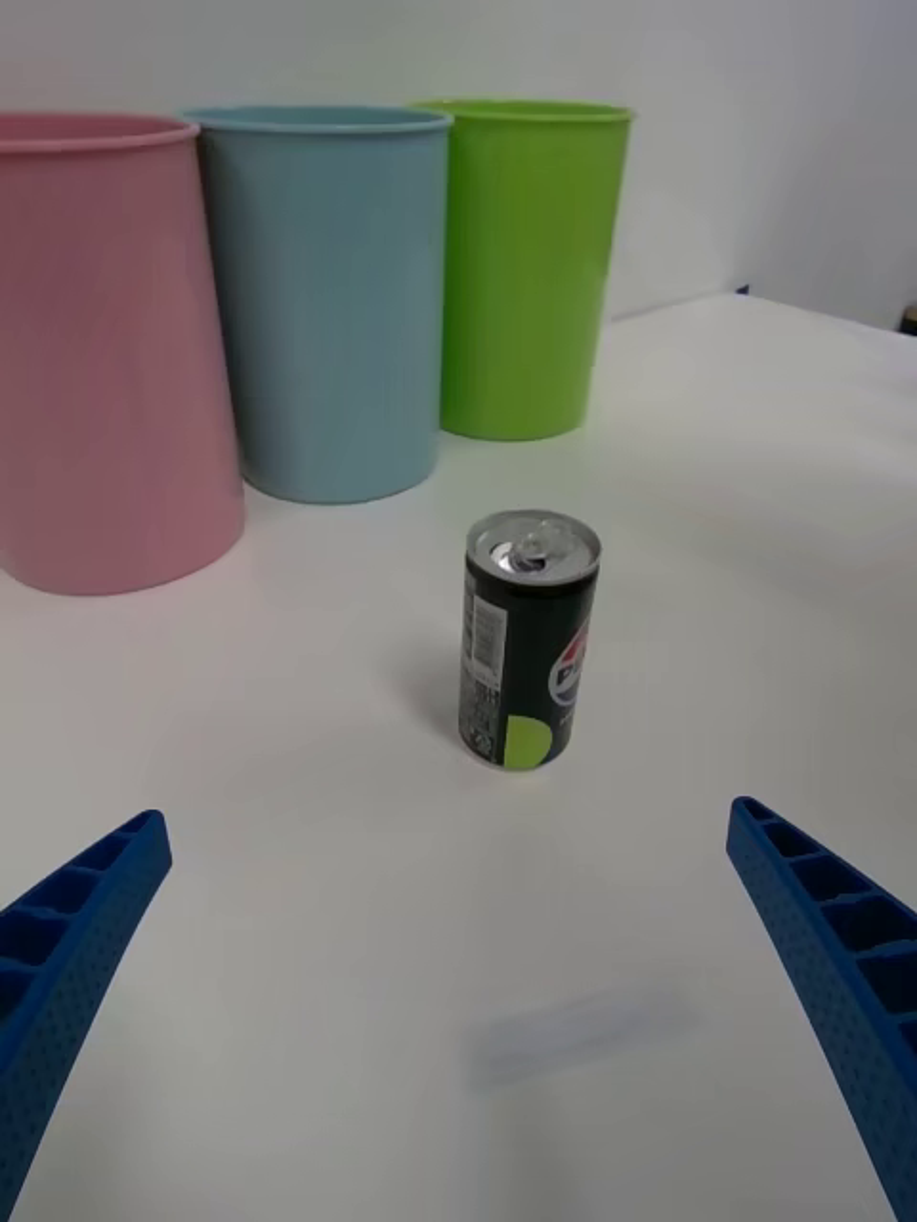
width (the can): 1.9 inches
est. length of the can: 4.4 inches
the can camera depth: 10.8 inches
